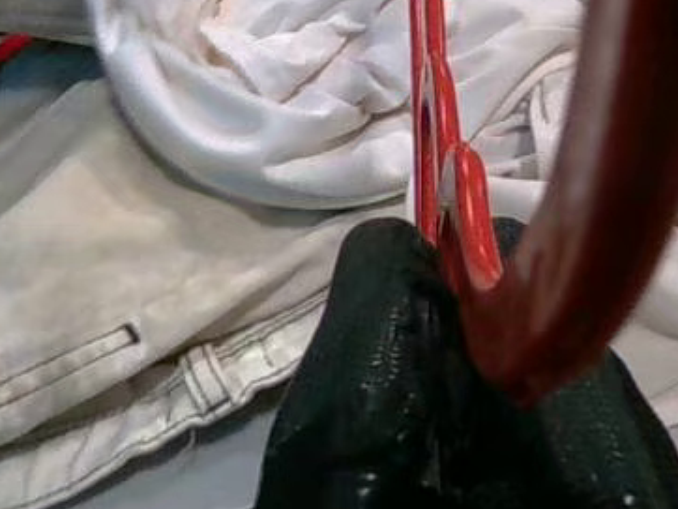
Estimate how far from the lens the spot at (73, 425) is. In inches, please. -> about 10.5 in
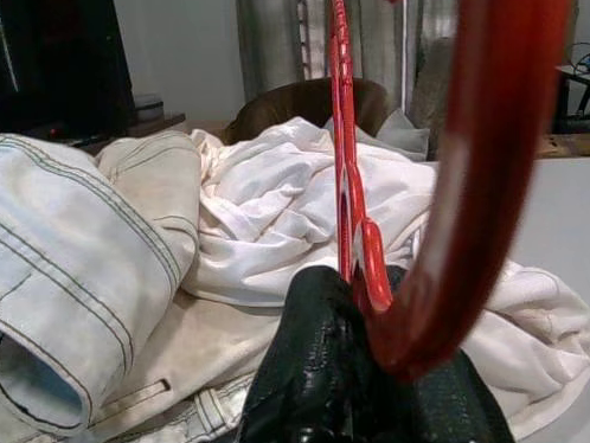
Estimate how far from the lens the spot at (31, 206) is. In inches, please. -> about 8.4 in
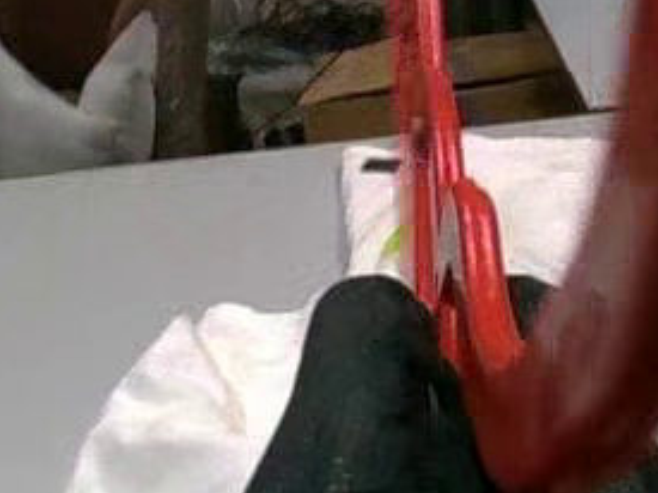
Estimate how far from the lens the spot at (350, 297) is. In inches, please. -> about 3.4 in
